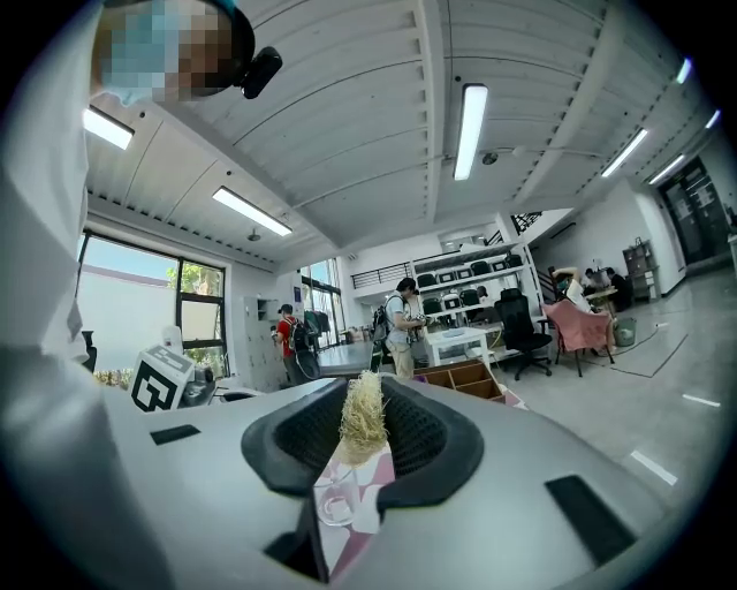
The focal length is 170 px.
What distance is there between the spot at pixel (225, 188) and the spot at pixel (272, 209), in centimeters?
about 97.2 cm
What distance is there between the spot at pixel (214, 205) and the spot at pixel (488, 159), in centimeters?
about 346.2 cm
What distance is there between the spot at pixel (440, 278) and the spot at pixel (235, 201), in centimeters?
about 286.9 cm
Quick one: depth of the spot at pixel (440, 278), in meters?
about 2.556 m
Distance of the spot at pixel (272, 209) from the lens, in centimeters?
about 226.1 cm
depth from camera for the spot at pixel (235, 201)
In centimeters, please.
about 148.8 cm
